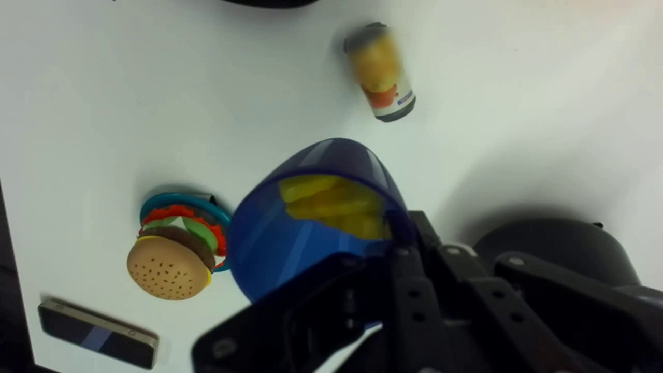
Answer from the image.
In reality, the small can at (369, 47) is 0.027 metres wide.
